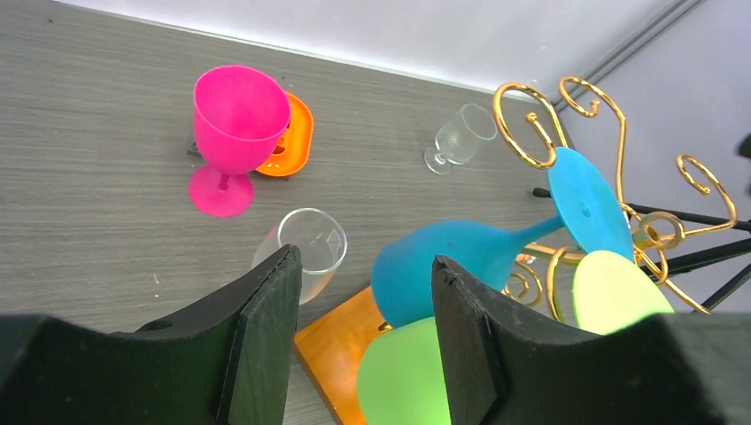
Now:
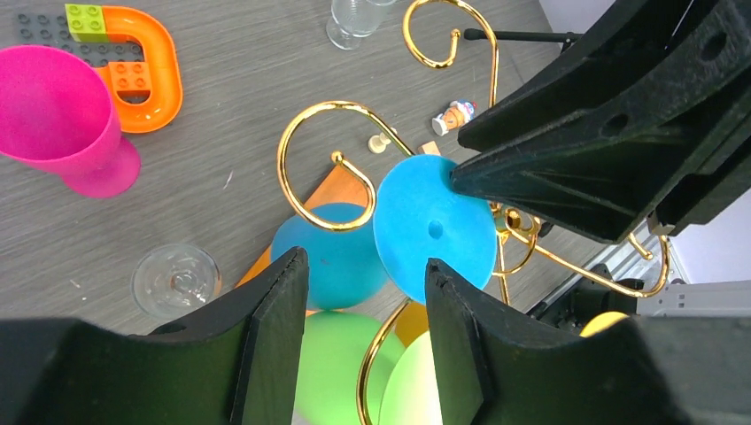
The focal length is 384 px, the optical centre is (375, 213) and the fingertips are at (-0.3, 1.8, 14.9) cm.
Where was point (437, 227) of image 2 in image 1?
[587, 210]
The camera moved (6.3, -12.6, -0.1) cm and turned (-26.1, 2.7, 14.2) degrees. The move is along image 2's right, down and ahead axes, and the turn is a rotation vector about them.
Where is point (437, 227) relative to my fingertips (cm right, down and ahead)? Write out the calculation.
Same point in image 1: (587, 210)
Lens distortion: small
With the camera's turn undone = (587, 210) rotated by (26.1, -2.7, -14.2) degrees = (562, -35)
Parallax in y = -35 − 227 = -262 px
Pixels from centre = -35 − 213 = -248 px
Depth = (focal length × move down − pixels from centre × move ahead) ÷ parallax = (384 × (-12.6) − (-248) × (-0.1)) ÷ (-262) = (-4838.4 − 24.8) ÷ (-262) = -4863.2 ÷ (-262) = 18.6 cm
Right of the camera = (x − centre x) × depth ÷ focal length = (437 − 375) × 18.6 ÷ 384 = 3.0 cm
Down from the camera = (y − centre y) × depth ÷ focal length = (227 − 213) × 18.6 ÷ 384 = 0.7 cm
From the fingertips = (right, down, depth) − fingertips = (3.0, 0.7, 18.6) − (-0.3, 1.8, 14.9) = (3.3, -1.1, 3.7) cm
Between the fingers? no
